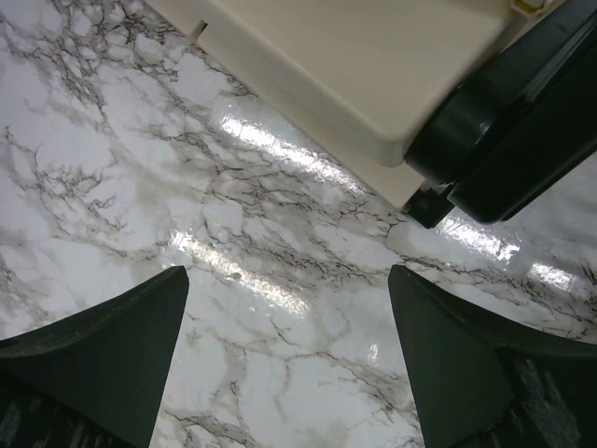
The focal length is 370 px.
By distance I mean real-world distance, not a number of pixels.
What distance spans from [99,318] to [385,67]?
8.9 cm

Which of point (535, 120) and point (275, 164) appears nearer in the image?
point (535, 120)

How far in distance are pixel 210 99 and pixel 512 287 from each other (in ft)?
0.999

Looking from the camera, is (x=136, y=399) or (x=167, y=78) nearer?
(x=136, y=399)

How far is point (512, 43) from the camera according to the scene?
3.54 inches

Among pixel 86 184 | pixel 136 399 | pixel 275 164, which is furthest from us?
pixel 86 184

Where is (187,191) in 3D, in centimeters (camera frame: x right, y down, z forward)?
(-10.9, -3.3, 34.9)

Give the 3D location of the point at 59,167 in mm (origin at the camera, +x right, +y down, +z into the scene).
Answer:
(-262, -63, 392)

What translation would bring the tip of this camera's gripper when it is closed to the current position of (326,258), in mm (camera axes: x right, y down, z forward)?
(27, 8, 164)

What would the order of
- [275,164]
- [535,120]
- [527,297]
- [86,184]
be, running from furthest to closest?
[86,184], [275,164], [527,297], [535,120]

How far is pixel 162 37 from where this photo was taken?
35.9 centimetres

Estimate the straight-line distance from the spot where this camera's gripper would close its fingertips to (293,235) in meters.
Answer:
0.172

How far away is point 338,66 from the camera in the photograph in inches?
2.99

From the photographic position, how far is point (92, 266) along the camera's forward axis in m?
0.379

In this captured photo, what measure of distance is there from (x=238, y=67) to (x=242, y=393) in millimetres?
286

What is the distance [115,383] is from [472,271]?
0.262 metres

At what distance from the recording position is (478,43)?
0.231 ft

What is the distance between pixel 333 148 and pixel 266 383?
212 mm

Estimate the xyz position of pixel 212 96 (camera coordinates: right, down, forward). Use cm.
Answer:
(-8.4, -12.2, 34.3)

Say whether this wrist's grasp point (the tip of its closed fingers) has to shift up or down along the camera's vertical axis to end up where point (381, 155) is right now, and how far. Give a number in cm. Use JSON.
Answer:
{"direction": "up", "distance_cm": 3.6}

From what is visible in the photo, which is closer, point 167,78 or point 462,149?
point 462,149

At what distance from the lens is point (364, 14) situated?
0.075 meters

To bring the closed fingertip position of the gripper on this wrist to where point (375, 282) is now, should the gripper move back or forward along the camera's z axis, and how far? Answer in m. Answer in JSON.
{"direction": "forward", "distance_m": 0.153}

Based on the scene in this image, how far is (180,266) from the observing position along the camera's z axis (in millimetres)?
157

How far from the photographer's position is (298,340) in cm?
31.8

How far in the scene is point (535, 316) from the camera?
0.886 ft

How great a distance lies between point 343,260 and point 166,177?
18.9cm
